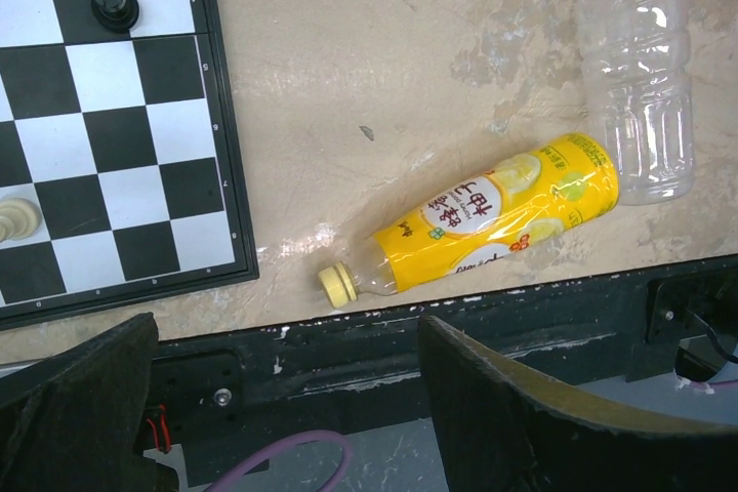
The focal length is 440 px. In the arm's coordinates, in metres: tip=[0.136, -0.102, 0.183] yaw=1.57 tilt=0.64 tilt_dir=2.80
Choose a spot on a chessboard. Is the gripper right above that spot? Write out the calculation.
Chessboard: pixel (54, 112)
Going straight down, the gripper lands at: (238, 231)
Offset right in the picture ≈ -0.102 m
Offset up in the picture ≈ 0.073 m
Picture right, in the arm's axes = (cos(yaw), sin(yaw)) = (cos(1.57), sin(1.57)) = (0.001, 1.000)
Picture up, in the arm's axes = (-sin(yaw), cos(yaw)) = (-1.000, 0.001)
Move = offset right * picture right + offset up * picture up = -0.102 * (0.001, 1.000) + 0.073 * (-1.000, 0.001) = (-0.073, -0.102) m
New position = tip + move = (0.136, -0.102) + (-0.073, -0.102) = (0.063, -0.204) m
Length of the move = sqrt((-0.073)^2 + (-0.102)^2) = 0.125 m
Lined up (within 0.02 m)? 0.125 >= 0.02, so no
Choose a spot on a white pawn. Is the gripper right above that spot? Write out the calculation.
White pawn: pixel (14, 215)
Going straight down, the gripper lands at: (238, 231)
Offset right in the picture ≈ -0.125 m
Offset up in the picture ≈ 0.017 m
Picture right, in the arm's axes = (cos(yaw), sin(yaw)) = (cos(1.57), sin(1.57)) = (0.001, 1.000)
Picture up, in the arm's axes = (-sin(yaw), cos(yaw)) = (-1.000, 0.001)
Move = offset right * picture right + offset up * picture up = -0.125 * (0.001, 1.000) + 0.017 * (-1.000, 0.001) = (-0.017, -0.125) m
New position = tip + move = (0.136, -0.102) + (-0.017, -0.125) = (0.119, -0.227) m
Length of the move = sqrt((-0.017)^2 + (-0.125)^2) = 0.126 m
Lined up (within 0.02 m)? 0.126 >= 0.02, so no
